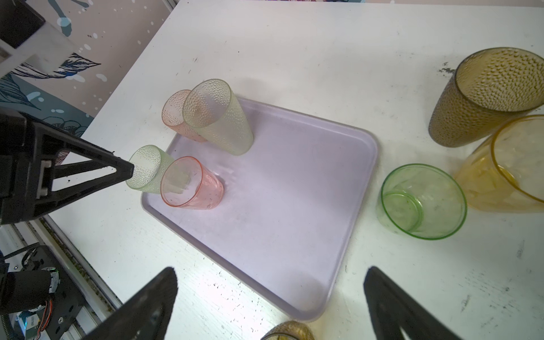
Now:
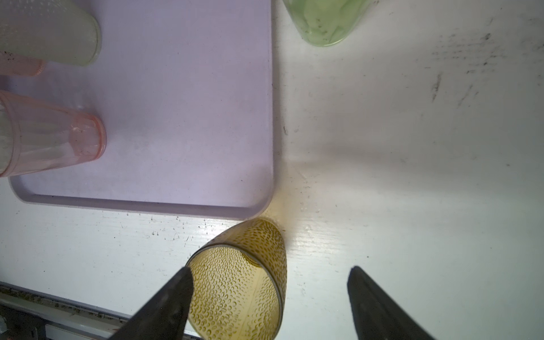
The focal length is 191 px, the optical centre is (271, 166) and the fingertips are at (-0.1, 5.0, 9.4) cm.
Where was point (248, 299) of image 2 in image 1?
out of view
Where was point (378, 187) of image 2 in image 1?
out of view
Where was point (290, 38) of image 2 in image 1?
[369, 213]
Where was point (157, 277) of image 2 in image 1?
[197, 322]
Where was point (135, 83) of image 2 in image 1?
[258, 180]
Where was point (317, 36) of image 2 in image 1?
[388, 221]
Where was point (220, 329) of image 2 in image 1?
out of view
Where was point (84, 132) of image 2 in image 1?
[208, 188]
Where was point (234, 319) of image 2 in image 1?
out of view
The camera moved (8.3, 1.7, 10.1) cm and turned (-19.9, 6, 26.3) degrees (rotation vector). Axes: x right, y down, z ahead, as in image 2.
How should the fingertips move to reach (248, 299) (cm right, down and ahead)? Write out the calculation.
Same point in image 1: out of view, so can't triangulate
Estimated depth ≈ 16.4 cm
Right of the camera ≈ -2.0 cm
Down from the camera ≈ 10.7 cm
From the fingertips = (right, down, depth) - fingertips = (-2.0, 10.7, 16.4) - (-0.1, 5.0, 9.4) = (-1.9, 5.7, 7.0) cm
Between the fingers? no
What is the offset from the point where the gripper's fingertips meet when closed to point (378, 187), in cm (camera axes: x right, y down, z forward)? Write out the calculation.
Same point in image 1: out of view, so can't triangulate
Estimated depth ≈ 16.8 cm
Right of the camera ≈ 9.5 cm
Down from the camera ≈ 1.7 cm
From the fingertips = (right, down, depth) - fingertips = (9.5, 1.7, 16.8) - (-0.1, 5.0, 9.4) = (9.6, -3.3, 7.4) cm
Between the fingers? no
